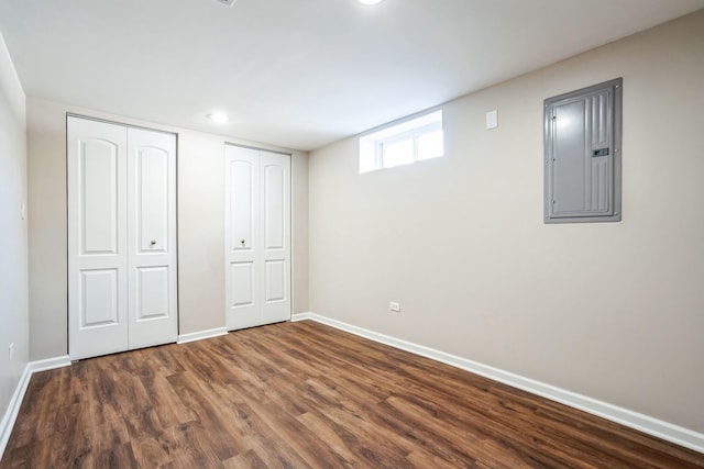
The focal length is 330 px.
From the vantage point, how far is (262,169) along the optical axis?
14.5 feet

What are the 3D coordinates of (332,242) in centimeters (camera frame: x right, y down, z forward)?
(-26, 10, 445)

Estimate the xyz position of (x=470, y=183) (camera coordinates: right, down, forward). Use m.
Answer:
(1.03, -0.44, 2.86)

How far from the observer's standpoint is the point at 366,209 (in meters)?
3.91

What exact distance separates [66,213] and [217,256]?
1457mm

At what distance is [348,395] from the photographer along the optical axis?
95.4 inches

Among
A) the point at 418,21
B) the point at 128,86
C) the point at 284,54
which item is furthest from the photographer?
the point at 128,86

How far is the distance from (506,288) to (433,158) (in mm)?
1346

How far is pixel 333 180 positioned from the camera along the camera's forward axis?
14.5 feet

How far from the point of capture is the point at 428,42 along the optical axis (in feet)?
6.86

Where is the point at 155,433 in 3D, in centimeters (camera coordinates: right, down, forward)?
(-118, 120, 198)

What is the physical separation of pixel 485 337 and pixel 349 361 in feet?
4.08

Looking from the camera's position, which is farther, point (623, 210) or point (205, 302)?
point (205, 302)

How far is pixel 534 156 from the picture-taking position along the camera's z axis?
8.11 ft

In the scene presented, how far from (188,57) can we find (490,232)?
2606 mm

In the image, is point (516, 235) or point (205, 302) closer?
point (516, 235)

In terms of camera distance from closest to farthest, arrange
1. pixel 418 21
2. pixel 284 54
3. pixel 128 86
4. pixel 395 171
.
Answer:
pixel 418 21 → pixel 284 54 → pixel 128 86 → pixel 395 171

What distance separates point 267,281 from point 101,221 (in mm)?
1960

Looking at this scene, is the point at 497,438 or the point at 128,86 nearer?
the point at 497,438

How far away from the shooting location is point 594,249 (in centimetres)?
218

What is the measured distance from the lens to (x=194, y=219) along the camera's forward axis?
12.6 ft

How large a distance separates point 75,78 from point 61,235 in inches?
55.8

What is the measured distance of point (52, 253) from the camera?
2979 millimetres
